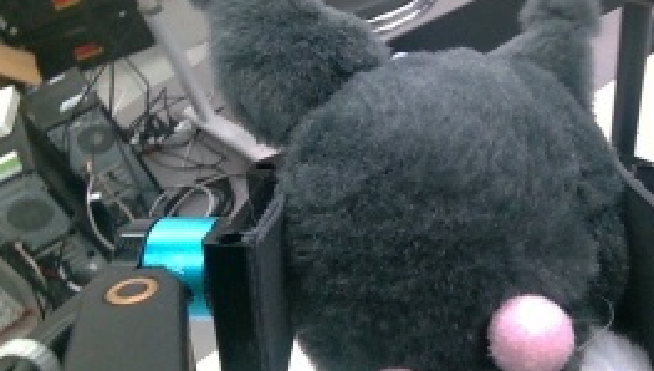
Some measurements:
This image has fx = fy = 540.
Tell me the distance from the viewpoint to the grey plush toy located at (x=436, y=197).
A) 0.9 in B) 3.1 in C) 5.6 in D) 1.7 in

B)

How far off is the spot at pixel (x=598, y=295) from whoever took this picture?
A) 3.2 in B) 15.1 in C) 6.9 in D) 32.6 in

A)

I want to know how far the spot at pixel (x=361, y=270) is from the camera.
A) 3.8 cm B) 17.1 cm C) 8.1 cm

C)

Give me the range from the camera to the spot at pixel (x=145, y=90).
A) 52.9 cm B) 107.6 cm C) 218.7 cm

C)

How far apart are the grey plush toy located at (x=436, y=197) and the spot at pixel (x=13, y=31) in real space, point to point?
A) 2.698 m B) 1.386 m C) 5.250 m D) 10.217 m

A)

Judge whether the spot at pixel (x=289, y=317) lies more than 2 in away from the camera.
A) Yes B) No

A)

